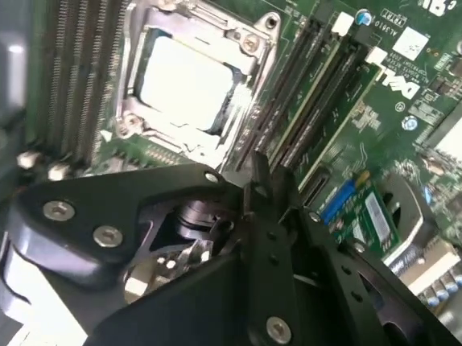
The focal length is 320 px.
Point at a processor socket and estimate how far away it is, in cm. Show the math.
Pixel: (201, 63)
Opposite edges: (122, 72), (259, 92)
Size in the image = √((259 − 122)² + (92 − 72)²) = 138 px
Actual size ≈ 7.7 cm
Depth = focal length × actual size / size in the image = 320 × 7.7 / 138 = 17.9 cm
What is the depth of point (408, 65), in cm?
16.2
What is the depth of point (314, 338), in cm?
7.5
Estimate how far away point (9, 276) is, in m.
0.077
